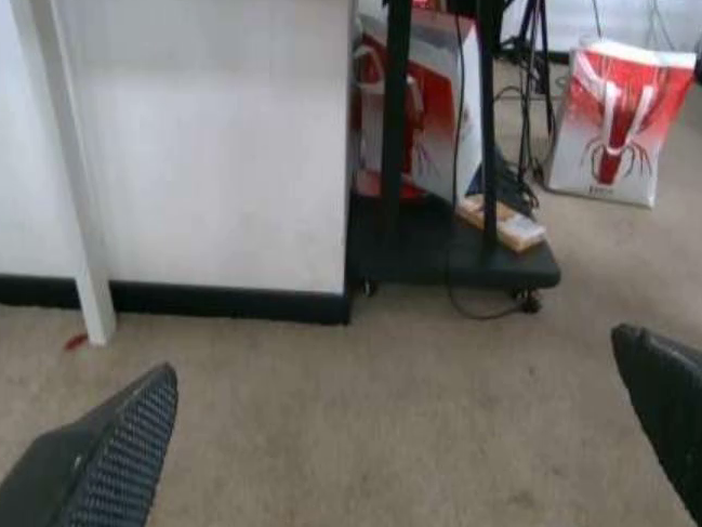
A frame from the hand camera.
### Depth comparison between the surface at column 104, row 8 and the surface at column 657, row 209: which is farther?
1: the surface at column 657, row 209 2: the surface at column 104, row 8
1

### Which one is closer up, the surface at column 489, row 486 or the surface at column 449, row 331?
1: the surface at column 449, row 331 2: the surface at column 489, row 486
2

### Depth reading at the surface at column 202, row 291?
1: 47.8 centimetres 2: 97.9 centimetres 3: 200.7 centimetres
2

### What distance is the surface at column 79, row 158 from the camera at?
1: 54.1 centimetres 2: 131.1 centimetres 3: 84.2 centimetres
3

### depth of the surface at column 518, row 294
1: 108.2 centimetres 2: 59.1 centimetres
1

